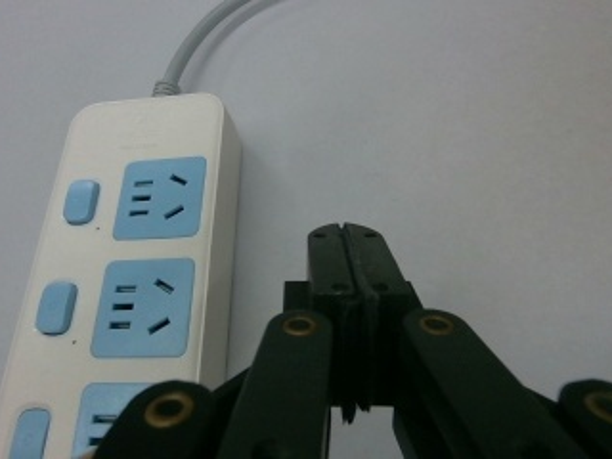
Input: Can you tell if pixel (415, 368) is more than 100mm away from the camera? Format: JSON
Output: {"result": false}
Input: How far back from the lens is pixel (437, 71) (millimeters)? Format: JSON
Output: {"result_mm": 200}
Input: Looking at this photo, what's the depth of pixel (327, 77) (millimeters)? Format: JSON
Output: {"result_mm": 207}
Input: Which has more distance from the camera: pixel (597, 343) or pixel (96, 125)? Format: JSON
Output: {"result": "pixel (96, 125)"}
Input: Looking at this photo, what's the depth of pixel (609, 161) (millimeters)? Format: JSON
Output: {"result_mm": 171}
